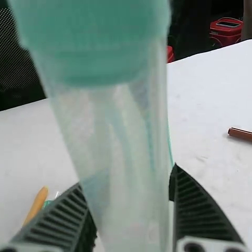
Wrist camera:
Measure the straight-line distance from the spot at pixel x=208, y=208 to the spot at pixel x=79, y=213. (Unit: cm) About 5.7 cm apart.
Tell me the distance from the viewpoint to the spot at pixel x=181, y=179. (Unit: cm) The camera is 12.7 cm from the spot at pixel x=181, y=179.
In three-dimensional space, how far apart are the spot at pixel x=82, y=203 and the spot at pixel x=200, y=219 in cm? ~5.4 cm
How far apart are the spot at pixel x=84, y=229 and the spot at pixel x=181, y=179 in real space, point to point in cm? Somewhere around 5.5 cm.
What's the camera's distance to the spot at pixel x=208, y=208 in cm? It's roughly 10.5 cm from the lens.
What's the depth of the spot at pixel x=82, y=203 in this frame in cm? Somewhere near 11.6 cm.
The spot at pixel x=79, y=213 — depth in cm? The camera is 10.9 cm from the spot at pixel x=79, y=213.
